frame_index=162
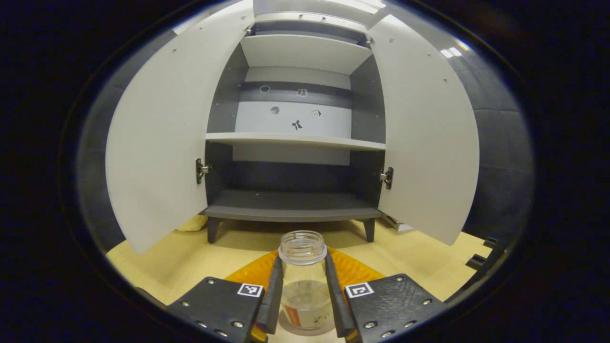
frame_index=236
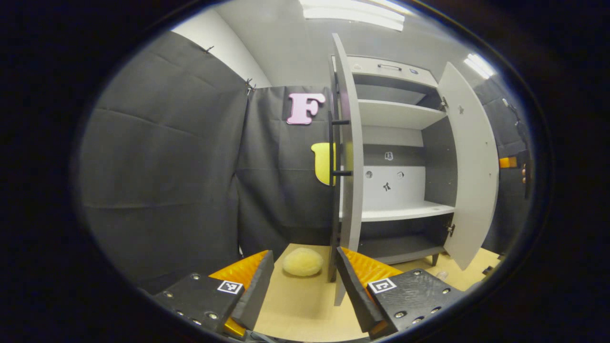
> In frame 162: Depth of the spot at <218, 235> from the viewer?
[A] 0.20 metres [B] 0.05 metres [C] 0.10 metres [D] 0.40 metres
[D] 0.40 metres
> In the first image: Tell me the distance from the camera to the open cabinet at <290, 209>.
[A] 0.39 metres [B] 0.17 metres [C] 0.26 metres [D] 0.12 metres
[A] 0.39 metres
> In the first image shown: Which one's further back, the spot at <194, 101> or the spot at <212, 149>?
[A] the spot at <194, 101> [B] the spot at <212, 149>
[B] the spot at <212, 149>
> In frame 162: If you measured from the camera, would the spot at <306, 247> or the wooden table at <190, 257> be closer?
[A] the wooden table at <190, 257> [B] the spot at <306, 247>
[B] the spot at <306, 247>
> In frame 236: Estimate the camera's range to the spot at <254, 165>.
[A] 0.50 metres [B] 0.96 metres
[B] 0.96 metres
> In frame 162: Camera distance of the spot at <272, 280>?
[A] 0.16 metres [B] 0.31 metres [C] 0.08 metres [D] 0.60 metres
[C] 0.08 metres
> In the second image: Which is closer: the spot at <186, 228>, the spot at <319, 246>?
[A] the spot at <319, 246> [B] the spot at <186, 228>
[B] the spot at <186, 228>
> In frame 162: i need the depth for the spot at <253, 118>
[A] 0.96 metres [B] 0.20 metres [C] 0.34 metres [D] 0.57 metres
[D] 0.57 metres
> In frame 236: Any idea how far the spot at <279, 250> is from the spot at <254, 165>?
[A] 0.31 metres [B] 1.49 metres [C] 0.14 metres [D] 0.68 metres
[D] 0.68 metres
